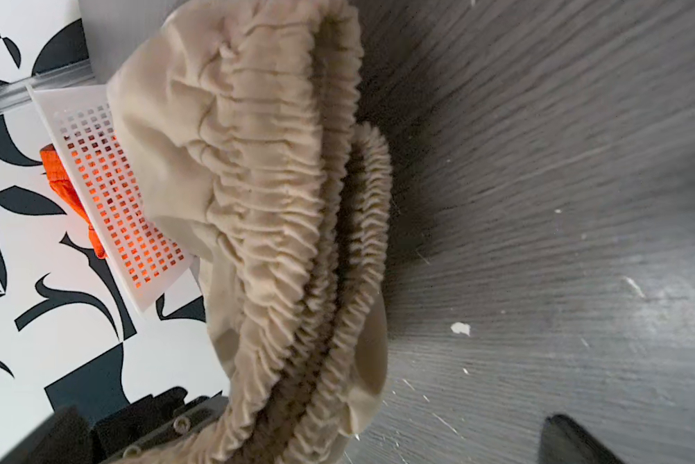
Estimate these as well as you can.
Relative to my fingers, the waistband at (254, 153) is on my left.
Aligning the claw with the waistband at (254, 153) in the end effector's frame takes 1.5cm left and 3.2cm up.
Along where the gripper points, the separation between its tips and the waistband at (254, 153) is 5.8cm.
